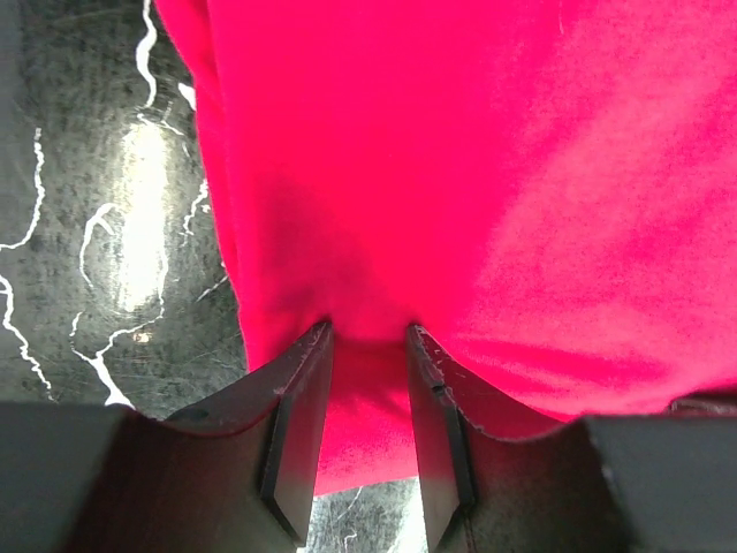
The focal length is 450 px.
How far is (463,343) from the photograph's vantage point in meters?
0.155

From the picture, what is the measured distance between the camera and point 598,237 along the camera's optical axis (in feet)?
0.489

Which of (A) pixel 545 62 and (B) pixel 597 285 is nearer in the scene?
(A) pixel 545 62

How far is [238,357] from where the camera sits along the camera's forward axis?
0.506 ft

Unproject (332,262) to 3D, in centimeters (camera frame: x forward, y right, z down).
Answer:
(13.9, -1.2, -0.6)

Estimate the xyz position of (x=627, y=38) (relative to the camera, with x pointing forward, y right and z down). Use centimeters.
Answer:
(12.2, 7.1, -6.7)

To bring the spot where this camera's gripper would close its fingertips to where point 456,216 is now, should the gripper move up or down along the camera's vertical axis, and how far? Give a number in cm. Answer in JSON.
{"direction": "up", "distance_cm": 3.9}

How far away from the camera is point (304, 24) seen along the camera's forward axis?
11.2 cm

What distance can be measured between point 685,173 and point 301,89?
12.4 centimetres

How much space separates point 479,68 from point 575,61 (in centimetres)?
2.7

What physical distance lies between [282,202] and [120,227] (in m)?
0.050

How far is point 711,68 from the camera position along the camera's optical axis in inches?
5.01

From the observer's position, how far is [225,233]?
0.135 m

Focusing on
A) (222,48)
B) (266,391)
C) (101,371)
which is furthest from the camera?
(101,371)

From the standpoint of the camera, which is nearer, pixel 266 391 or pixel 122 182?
pixel 266 391

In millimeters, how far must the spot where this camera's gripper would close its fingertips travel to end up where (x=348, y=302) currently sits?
14

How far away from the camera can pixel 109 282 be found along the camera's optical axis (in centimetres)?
13.8

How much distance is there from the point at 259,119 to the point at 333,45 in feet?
0.089

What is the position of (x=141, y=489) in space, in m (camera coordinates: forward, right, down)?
(0.041, -0.021, 0.019)

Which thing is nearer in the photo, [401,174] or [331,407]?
[401,174]

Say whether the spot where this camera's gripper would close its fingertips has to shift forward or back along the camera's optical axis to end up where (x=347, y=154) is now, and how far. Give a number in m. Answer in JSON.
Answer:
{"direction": "back", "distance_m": 0.022}

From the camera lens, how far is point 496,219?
141mm

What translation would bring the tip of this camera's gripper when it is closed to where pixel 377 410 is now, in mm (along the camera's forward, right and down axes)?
(13, 4, 28)

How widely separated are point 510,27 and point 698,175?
0.081 m

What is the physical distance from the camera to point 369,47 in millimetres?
116

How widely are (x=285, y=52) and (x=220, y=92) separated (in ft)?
0.069

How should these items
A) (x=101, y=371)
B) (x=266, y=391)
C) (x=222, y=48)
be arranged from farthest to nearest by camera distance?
(x=101, y=371), (x=222, y=48), (x=266, y=391)
